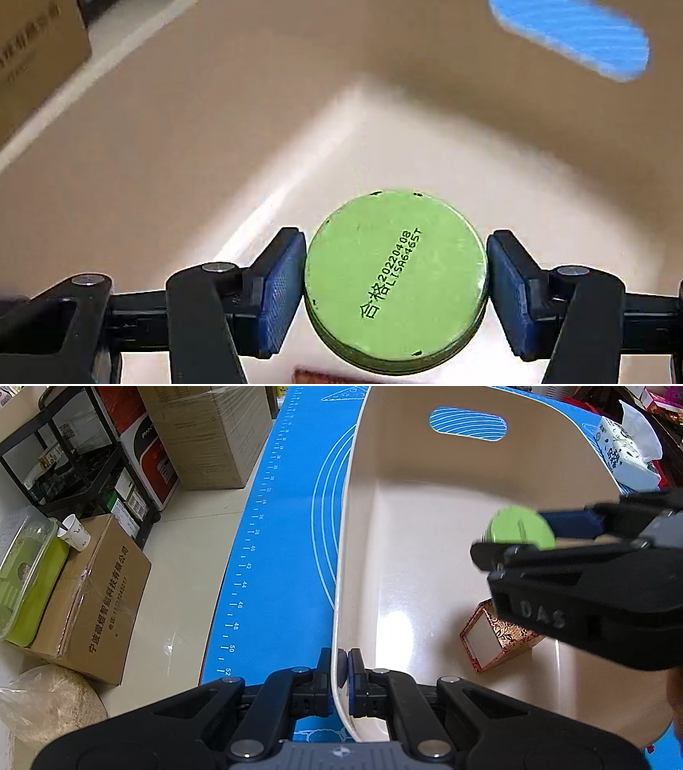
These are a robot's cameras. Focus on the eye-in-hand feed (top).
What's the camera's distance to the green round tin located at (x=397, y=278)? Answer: 12.4 centimeters.
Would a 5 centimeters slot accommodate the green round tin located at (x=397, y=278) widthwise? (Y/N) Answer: Y.
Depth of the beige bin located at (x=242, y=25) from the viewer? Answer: 22.0 centimeters.
